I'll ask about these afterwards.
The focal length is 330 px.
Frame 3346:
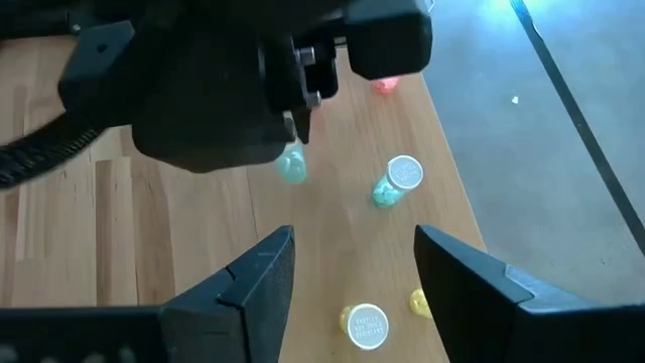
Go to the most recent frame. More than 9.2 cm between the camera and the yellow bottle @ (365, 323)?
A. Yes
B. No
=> A
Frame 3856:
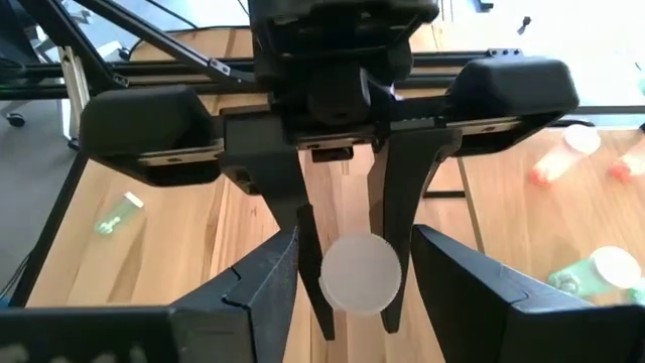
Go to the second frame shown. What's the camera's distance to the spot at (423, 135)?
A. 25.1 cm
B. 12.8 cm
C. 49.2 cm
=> B
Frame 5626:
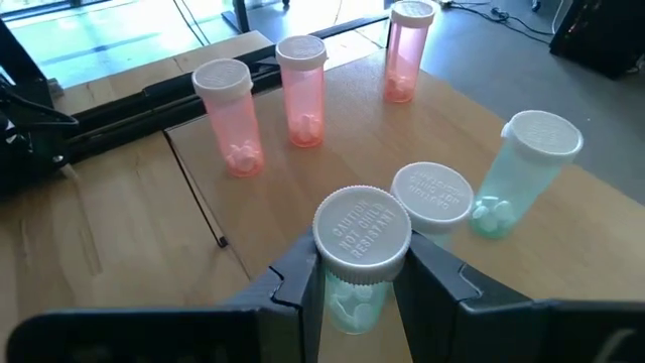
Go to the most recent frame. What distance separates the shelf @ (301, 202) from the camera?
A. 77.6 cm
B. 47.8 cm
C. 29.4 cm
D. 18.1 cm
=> D
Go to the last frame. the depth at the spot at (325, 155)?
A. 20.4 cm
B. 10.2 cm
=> A
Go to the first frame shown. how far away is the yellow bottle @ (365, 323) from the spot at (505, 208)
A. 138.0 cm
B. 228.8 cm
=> A
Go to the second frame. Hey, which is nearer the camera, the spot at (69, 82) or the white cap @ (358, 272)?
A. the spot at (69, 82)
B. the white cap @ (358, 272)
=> B
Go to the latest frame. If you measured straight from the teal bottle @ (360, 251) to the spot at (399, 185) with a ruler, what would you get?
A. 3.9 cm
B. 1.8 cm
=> A
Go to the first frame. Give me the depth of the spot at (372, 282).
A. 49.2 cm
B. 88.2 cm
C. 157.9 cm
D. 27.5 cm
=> D
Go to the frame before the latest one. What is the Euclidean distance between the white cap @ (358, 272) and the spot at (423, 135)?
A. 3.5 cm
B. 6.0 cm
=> B
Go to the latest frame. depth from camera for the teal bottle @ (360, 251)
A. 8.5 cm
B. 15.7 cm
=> A
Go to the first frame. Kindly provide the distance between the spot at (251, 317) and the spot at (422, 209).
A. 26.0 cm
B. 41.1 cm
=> A
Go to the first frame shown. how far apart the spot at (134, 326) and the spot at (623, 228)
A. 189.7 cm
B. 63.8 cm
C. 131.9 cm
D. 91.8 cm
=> A
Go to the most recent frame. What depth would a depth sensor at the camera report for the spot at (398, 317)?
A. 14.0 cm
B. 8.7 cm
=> A
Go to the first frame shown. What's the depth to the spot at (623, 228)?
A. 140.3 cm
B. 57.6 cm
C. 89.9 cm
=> A
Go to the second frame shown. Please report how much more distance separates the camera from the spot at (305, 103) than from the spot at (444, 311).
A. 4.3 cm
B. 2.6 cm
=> A
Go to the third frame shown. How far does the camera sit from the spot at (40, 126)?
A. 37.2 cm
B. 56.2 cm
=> A
